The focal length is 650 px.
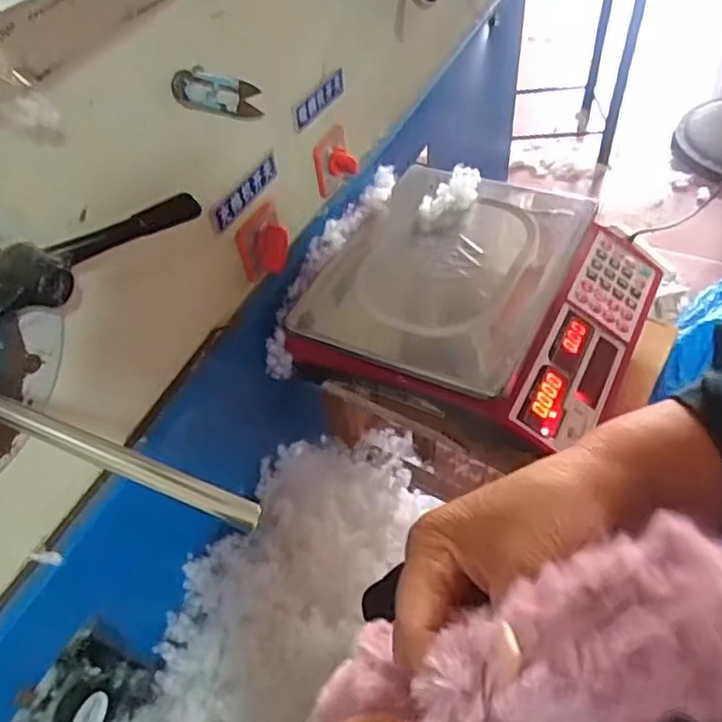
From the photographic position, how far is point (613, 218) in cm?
162.4

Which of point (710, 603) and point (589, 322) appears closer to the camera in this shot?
point (710, 603)

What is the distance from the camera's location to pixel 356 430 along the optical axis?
859 mm

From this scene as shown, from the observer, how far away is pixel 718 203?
1.525 m

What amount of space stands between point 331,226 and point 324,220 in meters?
0.021

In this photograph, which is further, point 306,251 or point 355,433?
point 355,433

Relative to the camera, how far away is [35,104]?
0.360m

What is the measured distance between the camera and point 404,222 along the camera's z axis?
2.484 feet

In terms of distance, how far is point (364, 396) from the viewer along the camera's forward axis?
698mm

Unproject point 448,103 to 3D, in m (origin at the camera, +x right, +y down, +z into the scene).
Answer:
(0.197, -0.578, 1.466)

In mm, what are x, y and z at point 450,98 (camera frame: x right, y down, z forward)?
(199, -583, 1453)

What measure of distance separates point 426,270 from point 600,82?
1.271 metres

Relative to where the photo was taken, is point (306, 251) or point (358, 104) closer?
point (306, 251)

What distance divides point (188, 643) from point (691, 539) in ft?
1.797

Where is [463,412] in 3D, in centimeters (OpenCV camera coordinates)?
(9.5, 4.7, 60.5)

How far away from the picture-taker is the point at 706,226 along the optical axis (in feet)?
4.988

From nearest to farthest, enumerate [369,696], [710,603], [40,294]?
[710,603]
[369,696]
[40,294]

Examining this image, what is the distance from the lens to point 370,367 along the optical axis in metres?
0.619

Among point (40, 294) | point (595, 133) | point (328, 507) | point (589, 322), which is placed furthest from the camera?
point (595, 133)

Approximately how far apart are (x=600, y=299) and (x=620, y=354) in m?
0.062

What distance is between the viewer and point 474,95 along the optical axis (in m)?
1.482

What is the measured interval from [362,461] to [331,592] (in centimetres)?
19.2

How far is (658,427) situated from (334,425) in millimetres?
600
